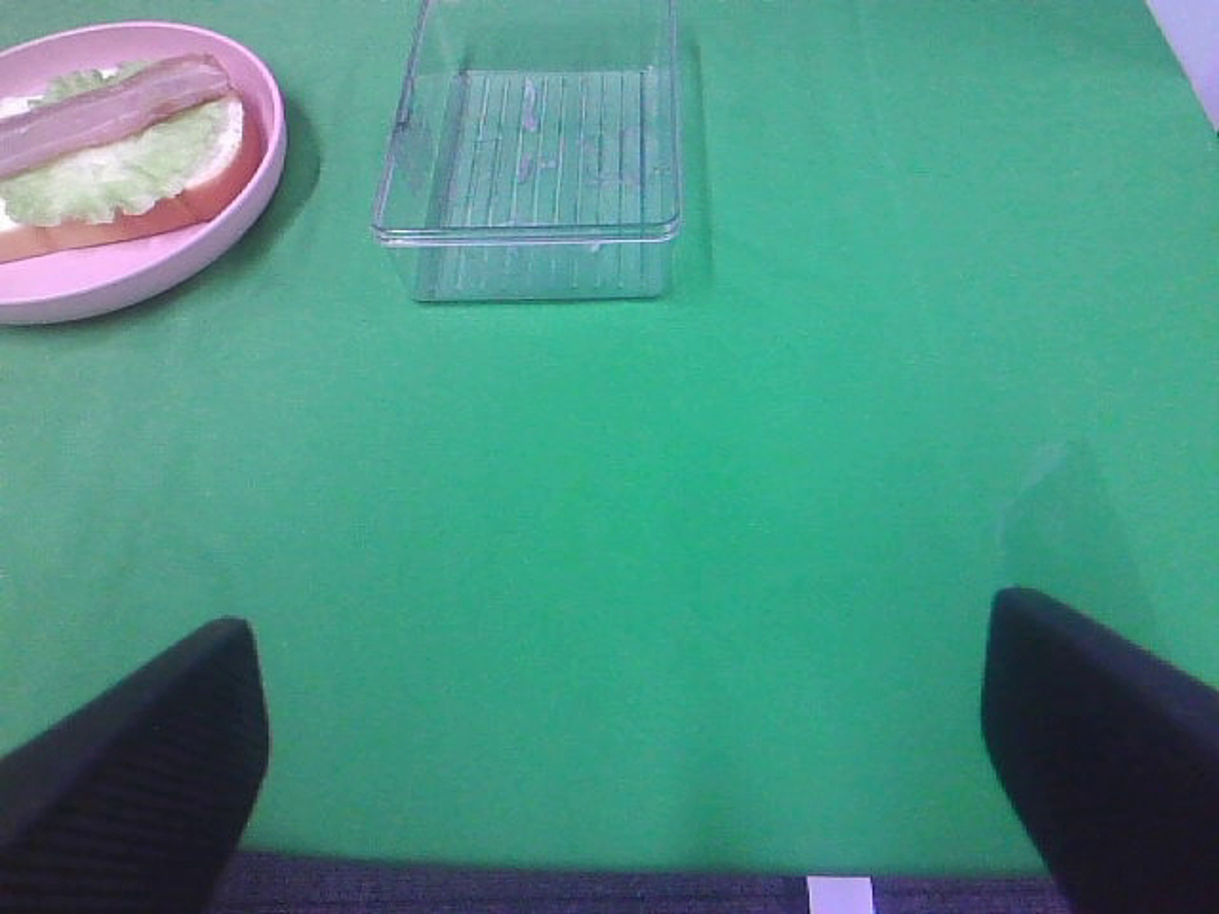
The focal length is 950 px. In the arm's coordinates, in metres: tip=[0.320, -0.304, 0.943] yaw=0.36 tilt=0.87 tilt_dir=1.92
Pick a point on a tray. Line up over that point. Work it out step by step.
Tray: pixel (534, 172)
Where the gripper would land: (590, 842)
Error right in the picture ≈ -0.028 m
Error up in the picture ≈ 0.314 m
Picture right, in the arm's axes = (cos(yaw), sin(yaw)) = (cos(0.36), sin(0.36)) = (0.936, 0.352)
Picture up, in the arm's axes = (-sin(yaw), cos(yaw)) = (-0.352, 0.936)
Move = error right * picture right + error up * picture up = -0.028 * (0.936, 0.352) + 0.314 * (-0.352, 0.936) = (-0.137, 0.284) m
Target = tip + move = (0.320, -0.304) + (-0.137, 0.284) = (0.183, -0.020) m
Distance to move = sqrt((-0.137)^2 + 0.284^2) = 0.315 m
Already lined up (within 0.02 m)? 0.315 >= 0.02, so no
